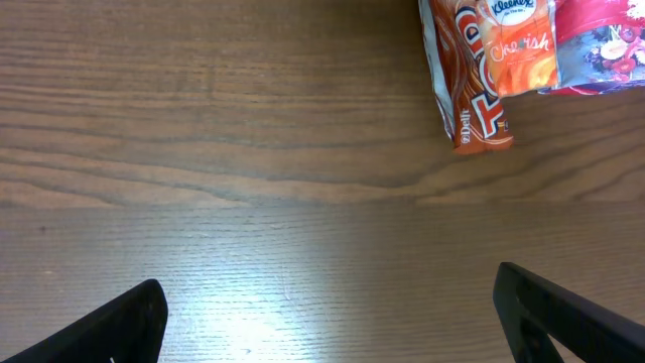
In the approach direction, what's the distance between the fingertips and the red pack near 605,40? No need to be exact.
Roughly 17 centimeters
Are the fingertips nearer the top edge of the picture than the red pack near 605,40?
No
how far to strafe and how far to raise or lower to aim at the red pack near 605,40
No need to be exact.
19 centimeters right and 7 centimeters up
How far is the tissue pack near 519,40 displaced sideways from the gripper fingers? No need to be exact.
14 centimeters right
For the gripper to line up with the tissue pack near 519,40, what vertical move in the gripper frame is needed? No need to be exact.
7 centimeters up
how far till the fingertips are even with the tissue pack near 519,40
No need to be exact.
Roughly 19 centimeters
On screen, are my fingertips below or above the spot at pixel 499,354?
Above
